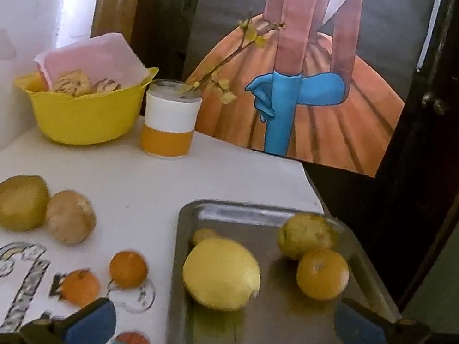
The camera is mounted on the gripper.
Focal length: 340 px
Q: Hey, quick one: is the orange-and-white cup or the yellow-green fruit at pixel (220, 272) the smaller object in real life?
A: yellow-green fruit
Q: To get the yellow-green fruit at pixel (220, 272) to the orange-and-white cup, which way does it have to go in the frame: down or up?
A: up
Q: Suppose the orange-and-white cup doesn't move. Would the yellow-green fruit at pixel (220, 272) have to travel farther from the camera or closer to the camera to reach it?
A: farther
